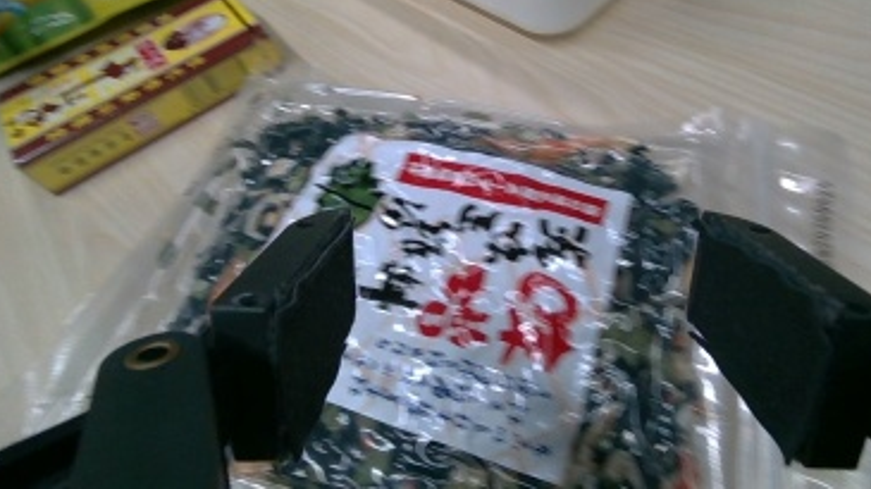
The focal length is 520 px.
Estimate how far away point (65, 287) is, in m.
0.208
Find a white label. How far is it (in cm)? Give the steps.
Pixel: (487, 239)
Opposite edges: (405, 428), (474, 153)
Span in the image = √((474 - 405)² + (428 - 153)²) = 284 px
Physical span ≈ 9.9 cm
Distance = focal length · physical span / span in the image = 520 · 9.9 / 284 = 18.1 cm
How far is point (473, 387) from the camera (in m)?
0.150
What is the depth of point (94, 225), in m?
0.225
